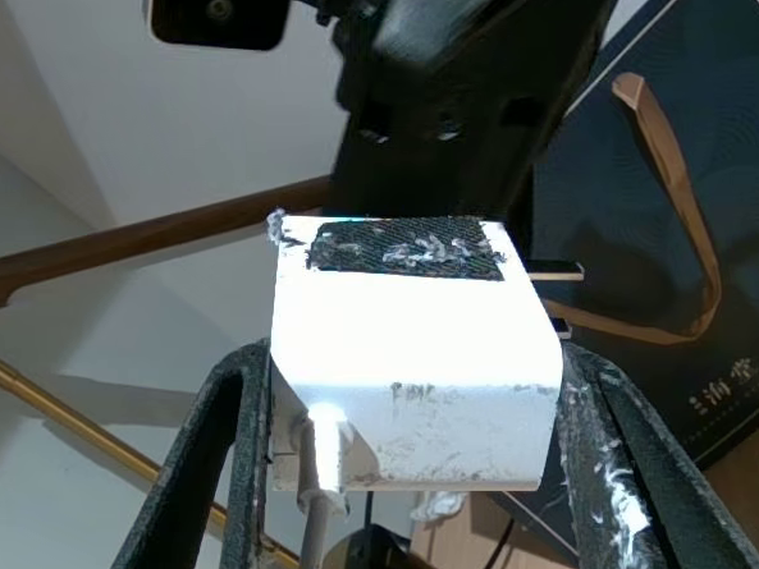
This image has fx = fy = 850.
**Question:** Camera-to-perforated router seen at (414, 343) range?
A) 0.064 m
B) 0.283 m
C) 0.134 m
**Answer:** C

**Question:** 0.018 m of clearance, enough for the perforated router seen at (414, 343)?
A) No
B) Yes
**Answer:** A

